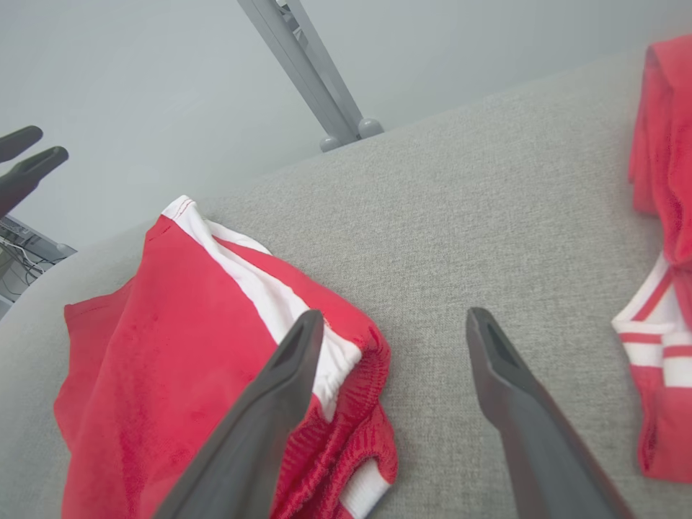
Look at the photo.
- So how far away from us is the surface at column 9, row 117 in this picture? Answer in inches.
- 30 in
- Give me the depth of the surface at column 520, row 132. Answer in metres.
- 0.21 m
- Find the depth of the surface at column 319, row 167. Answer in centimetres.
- 32 cm
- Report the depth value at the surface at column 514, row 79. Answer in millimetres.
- 487 mm
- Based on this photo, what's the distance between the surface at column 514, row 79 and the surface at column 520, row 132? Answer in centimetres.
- 36 cm
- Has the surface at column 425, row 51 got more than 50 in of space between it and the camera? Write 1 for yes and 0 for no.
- 0
